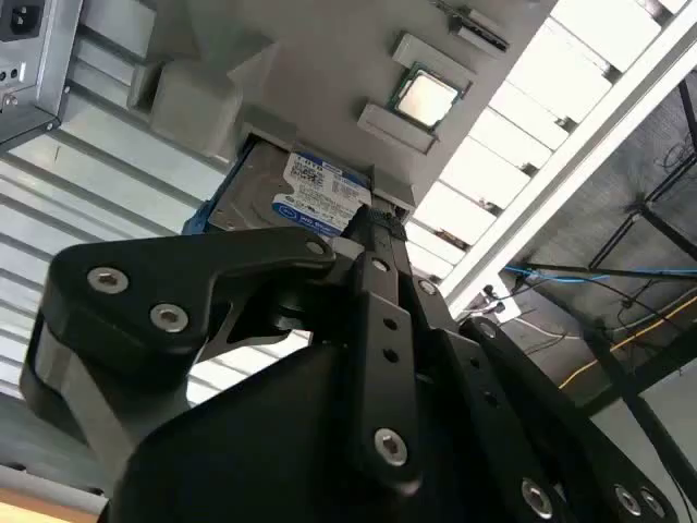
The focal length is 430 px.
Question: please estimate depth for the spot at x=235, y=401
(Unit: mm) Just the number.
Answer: 68

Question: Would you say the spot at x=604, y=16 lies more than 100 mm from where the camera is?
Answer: Yes

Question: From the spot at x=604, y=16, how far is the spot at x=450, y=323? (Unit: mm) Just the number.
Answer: 270

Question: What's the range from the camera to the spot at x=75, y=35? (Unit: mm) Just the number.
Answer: 285

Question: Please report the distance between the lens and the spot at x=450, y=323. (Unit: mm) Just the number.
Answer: 115

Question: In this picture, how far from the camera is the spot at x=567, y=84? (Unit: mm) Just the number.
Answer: 295

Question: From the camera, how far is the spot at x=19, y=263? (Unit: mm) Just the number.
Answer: 386

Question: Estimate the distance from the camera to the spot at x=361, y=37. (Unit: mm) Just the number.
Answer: 273

